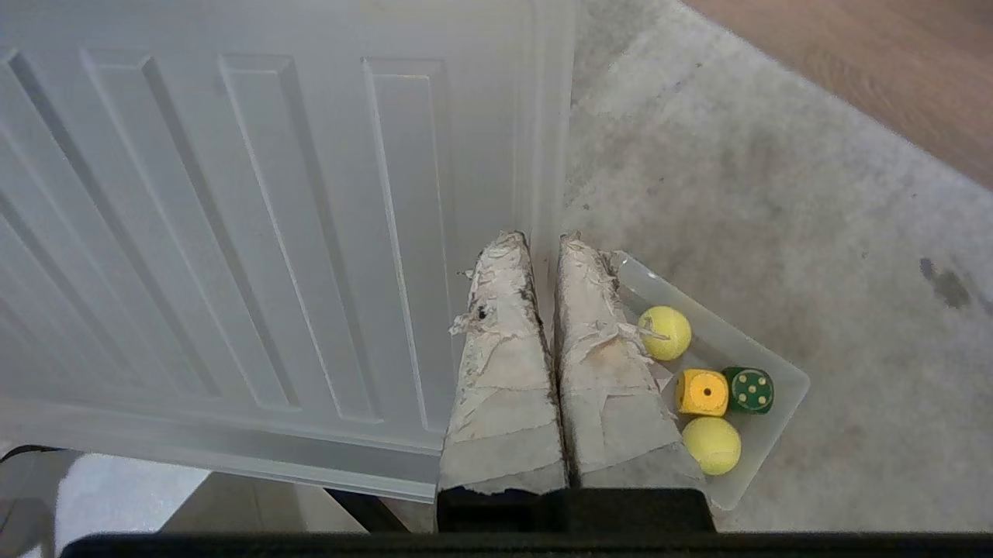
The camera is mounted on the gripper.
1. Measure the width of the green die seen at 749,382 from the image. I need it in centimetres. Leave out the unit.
4.9
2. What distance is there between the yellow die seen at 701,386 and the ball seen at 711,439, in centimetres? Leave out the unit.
5.9
